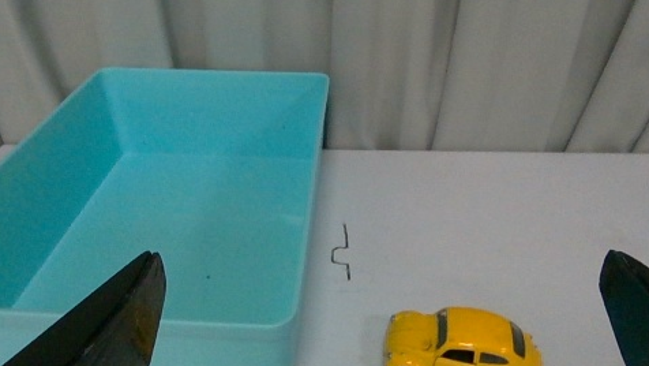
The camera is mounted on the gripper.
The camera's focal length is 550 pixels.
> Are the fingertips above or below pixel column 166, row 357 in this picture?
Above.
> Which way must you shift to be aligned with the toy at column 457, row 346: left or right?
Right.
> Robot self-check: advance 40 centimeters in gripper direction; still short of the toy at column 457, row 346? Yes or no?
No.
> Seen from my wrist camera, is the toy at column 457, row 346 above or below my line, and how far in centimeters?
22.1 centimeters down.
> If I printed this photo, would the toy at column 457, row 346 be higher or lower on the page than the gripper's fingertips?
Lower.
